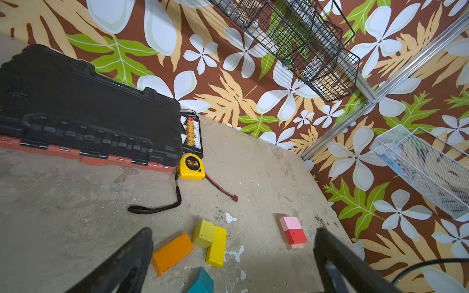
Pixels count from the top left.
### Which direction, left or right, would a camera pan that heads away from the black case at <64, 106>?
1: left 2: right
2

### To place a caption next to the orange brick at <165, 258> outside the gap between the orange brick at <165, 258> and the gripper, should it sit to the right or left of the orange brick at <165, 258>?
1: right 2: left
2

